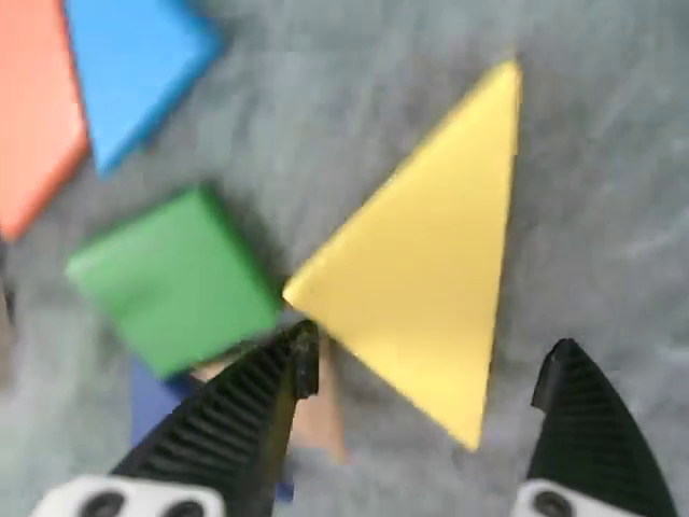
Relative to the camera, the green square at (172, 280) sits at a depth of 11 cm.
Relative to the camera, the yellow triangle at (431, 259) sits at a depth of 10 cm.
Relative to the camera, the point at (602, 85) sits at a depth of 9 cm.
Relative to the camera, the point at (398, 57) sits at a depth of 9 cm.
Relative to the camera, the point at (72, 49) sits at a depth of 9 cm.
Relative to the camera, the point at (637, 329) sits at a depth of 12 cm.
